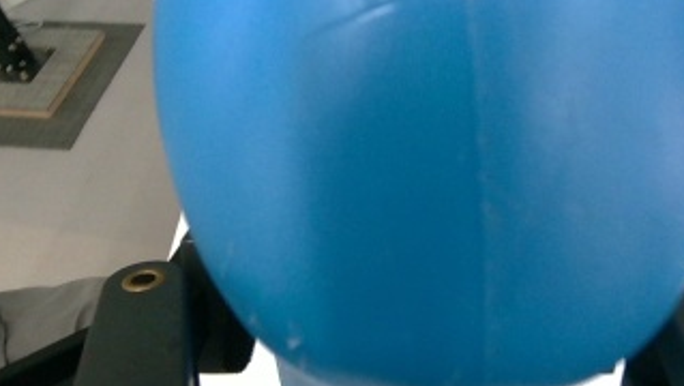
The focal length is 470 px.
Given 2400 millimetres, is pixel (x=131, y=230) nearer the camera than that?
Yes.
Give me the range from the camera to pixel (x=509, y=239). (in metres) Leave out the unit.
0.049
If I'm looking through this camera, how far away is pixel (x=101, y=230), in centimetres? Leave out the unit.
110.4
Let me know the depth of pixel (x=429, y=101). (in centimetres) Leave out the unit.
4.5
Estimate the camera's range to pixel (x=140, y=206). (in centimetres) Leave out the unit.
113.9
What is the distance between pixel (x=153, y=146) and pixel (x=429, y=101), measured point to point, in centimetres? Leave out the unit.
131.8
